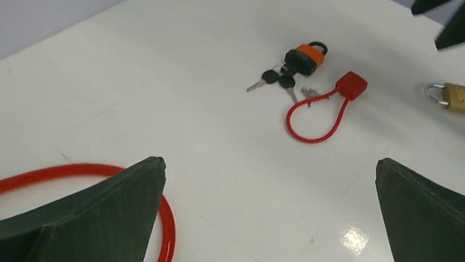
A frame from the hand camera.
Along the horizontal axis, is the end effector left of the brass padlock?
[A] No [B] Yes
B
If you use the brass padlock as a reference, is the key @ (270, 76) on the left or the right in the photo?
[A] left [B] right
A
